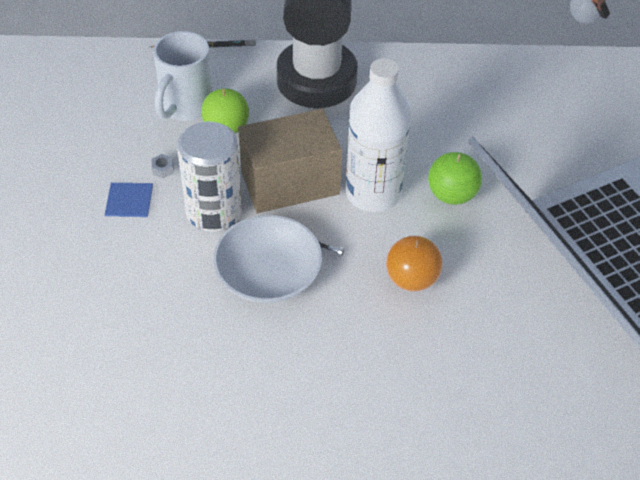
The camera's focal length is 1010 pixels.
If I'm looking through this camera, how far away is the surface at <631, 308>, in cm? Answer: 110.6cm
Depth to the tile at pixel <128, 199>, please. (Unit: cm) Answer: 120.4cm
What depth would a depth sensor at the camera report for the bottle at pixel <378, 140>, in cm? Answer: 111.0cm
Please give distance of the tile at pixel <128, 199> from the bottle at pixel <378, 140>. (Unit: cm) Answer: 31.4cm
